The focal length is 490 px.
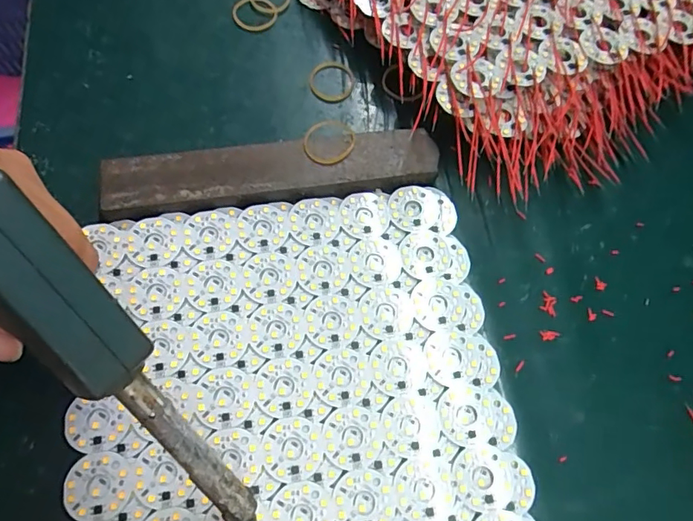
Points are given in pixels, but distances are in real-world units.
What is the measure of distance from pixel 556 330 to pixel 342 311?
12.6cm

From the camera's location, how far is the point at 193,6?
0.357m

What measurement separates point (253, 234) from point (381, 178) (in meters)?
0.084

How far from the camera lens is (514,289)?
0.296 metres

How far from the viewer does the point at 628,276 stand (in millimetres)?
304

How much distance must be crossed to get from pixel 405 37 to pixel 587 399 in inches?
9.71

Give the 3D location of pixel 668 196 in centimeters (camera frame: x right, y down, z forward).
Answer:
(20.8, -4.2, 31.9)

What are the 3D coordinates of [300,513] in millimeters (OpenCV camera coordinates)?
(-22, 123, 239)

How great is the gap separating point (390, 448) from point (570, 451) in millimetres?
97

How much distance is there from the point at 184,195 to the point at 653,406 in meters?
0.291

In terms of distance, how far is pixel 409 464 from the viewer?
0.251 meters

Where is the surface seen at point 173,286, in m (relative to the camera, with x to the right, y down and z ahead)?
(-0.096, 0.015, 0.274)

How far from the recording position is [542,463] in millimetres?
259

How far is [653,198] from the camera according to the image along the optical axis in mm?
318

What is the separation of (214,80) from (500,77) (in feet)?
0.613

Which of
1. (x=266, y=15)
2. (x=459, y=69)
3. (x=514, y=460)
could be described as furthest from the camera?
(x=266, y=15)

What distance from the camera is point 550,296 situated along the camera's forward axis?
0.295m

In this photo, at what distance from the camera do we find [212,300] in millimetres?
273

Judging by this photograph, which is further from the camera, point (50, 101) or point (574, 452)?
point (50, 101)

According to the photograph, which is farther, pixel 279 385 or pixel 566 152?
pixel 566 152

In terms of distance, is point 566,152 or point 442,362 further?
point 566,152

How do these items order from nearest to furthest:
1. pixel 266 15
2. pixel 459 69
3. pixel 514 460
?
pixel 514 460 < pixel 459 69 < pixel 266 15

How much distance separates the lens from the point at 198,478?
0.199 metres
